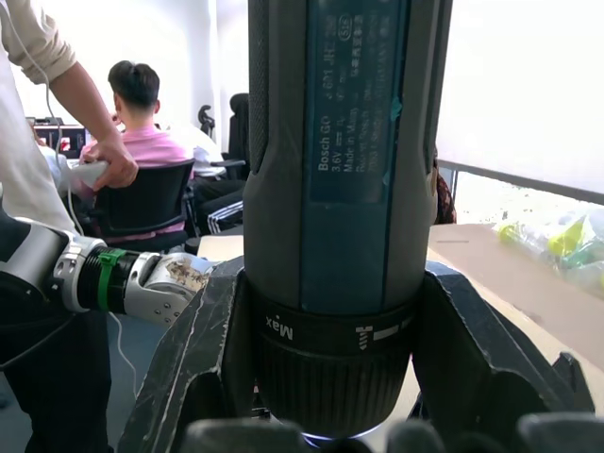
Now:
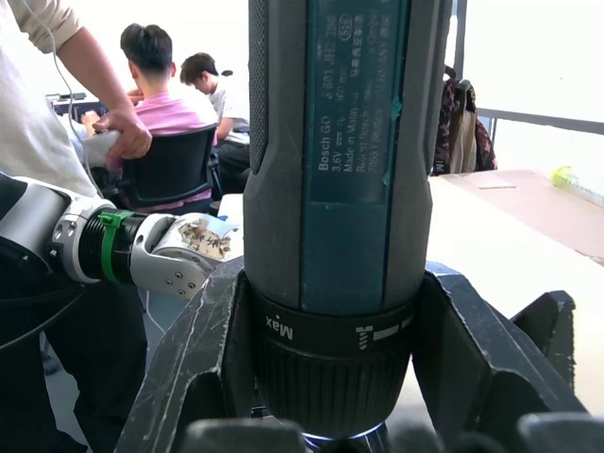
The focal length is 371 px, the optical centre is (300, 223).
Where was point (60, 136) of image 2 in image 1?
[43, 170]
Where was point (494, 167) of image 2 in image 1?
[452, 219]
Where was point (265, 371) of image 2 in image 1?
on the gripper
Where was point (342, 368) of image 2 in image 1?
on the gripper
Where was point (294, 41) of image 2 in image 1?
on the gripper
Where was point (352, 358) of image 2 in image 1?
on the gripper
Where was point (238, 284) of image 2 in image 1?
on the gripper
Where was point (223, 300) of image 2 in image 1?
on the gripper
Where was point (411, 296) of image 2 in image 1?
on the gripper
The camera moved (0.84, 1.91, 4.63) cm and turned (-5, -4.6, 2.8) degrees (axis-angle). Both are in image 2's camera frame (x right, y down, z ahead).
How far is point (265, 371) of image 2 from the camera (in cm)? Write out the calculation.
Same point in image 1: it moves with the camera, so can't triangulate
Depth ~ 8.2 cm
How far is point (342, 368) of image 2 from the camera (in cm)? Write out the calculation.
Same point in image 1: it moves with the camera, so can't triangulate
Depth ~ 7.2 cm
